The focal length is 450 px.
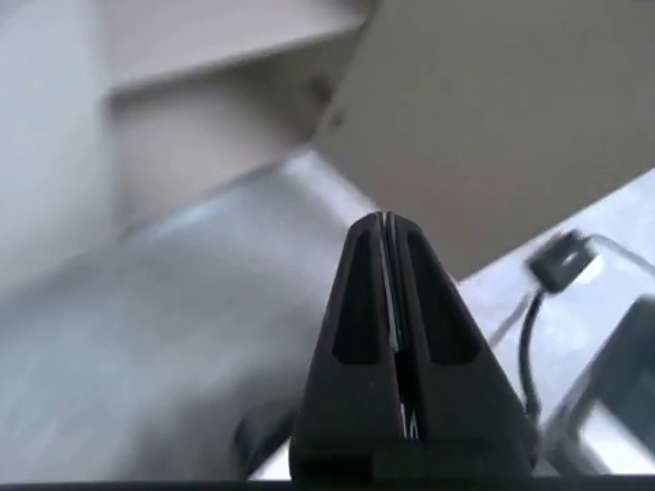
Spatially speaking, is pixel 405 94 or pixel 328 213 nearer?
pixel 405 94

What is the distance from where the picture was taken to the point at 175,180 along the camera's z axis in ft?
2.35

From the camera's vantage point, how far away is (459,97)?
0.58 meters

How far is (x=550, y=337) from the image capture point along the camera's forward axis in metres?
1.04

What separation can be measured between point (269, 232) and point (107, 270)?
0.29 m

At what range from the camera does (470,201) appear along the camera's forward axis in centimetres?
67.0

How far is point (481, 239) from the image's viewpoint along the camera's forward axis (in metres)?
0.70

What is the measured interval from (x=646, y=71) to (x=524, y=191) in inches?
8.10

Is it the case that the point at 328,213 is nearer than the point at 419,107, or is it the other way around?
the point at 419,107

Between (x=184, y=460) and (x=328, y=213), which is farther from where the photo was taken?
(x=328, y=213)

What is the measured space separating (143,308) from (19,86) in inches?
18.02

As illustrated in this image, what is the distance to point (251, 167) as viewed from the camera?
77.3 cm

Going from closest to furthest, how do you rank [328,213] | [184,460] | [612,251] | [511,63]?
[511,63]
[184,460]
[328,213]
[612,251]

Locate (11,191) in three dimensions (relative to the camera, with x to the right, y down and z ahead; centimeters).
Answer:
(-30.0, -5.1, 43.6)

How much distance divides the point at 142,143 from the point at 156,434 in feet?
1.47

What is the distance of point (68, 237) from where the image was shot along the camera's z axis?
0.57m

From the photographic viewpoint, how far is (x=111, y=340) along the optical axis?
0.70 metres

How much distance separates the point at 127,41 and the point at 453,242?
545mm

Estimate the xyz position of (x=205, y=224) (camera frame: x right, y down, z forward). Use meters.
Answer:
(-0.223, -0.039, 0.834)

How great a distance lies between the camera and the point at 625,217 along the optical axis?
1375 mm

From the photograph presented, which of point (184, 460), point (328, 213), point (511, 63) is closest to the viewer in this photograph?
point (511, 63)

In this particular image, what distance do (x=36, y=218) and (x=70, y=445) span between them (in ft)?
1.12

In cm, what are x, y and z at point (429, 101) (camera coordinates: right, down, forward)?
(14.5, -20.3, 61.7)
